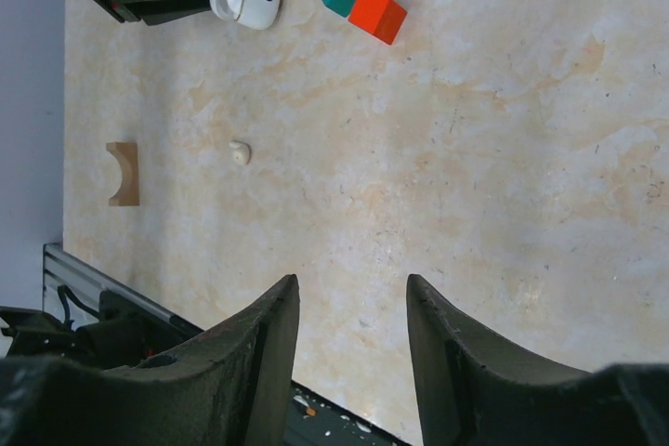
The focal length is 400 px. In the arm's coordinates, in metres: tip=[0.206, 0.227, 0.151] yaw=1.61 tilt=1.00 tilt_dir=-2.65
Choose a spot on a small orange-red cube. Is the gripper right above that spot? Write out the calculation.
Small orange-red cube: at (373, 20)
Going straight down, the gripper lands at: (475, 255)
Error right in the picture ≈ -0.059 m
Error up in the picture ≈ 0.155 m
Picture right, in the arm's axes = (cos(yaw), sin(yaw)) = (cos(1.61), sin(1.61)) = (-0.039, 0.999)
Picture up, in the arm's axes = (-sin(yaw), cos(yaw)) = (-0.999, -0.039)
Move = error right × picture right + error up × picture up = -0.059 × (-0.039, 0.999) + 0.155 × (-0.999, -0.039) = (-0.153, -0.065) m
Goal = tip + move = (0.206, 0.227) + (-0.153, -0.065) = (0.053, 0.162) m
Length of the move = √((-0.153)² + (-0.065)²) = 0.166 m
Lined up (within 0.02 m)? 0.166 ≥ 0.02, so no
